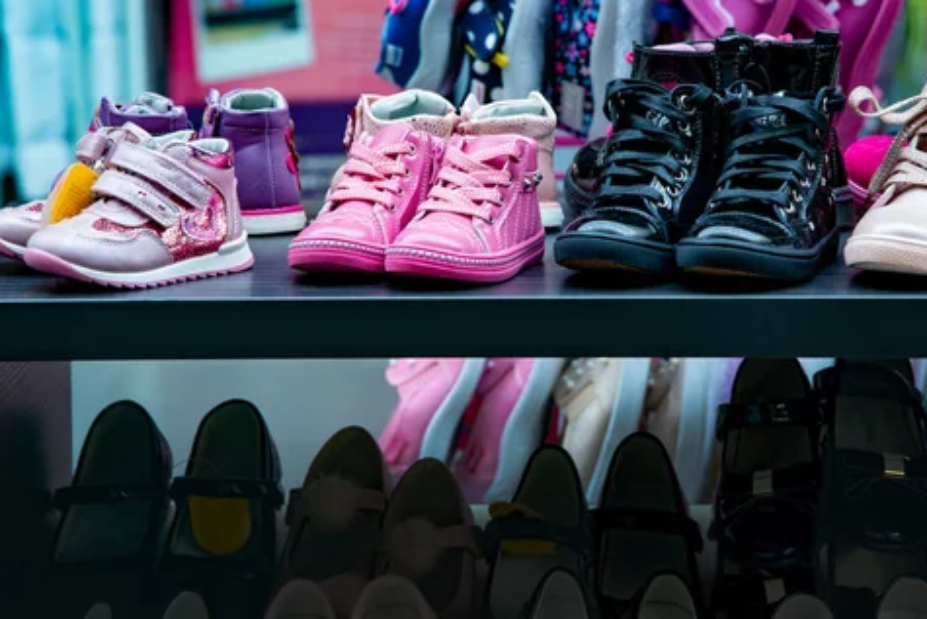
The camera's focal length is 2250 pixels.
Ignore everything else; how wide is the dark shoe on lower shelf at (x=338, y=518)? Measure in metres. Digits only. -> 0.06
